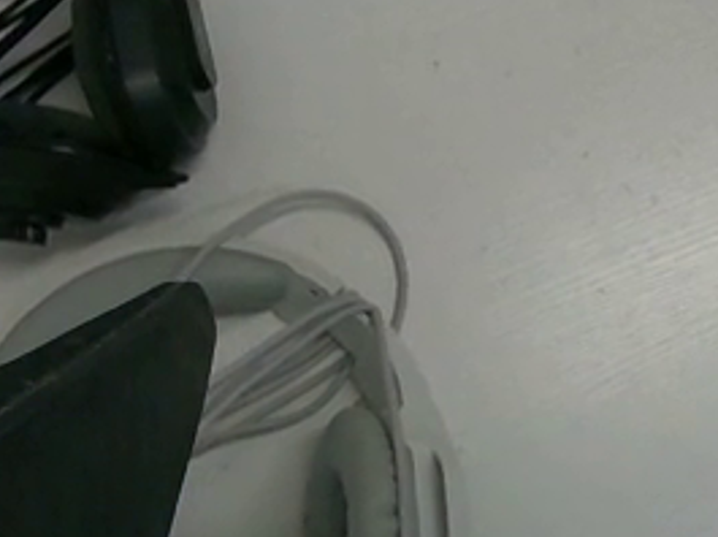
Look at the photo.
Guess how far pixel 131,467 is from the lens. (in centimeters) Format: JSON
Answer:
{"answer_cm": 13.5}
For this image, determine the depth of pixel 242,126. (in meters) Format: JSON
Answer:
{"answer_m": 0.498}
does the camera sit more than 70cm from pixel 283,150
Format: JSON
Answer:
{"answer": false}
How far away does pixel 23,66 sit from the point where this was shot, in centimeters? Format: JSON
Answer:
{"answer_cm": 48.4}
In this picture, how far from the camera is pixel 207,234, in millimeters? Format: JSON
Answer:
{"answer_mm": 479}
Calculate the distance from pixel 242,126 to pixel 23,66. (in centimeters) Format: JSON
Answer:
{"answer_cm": 9.6}
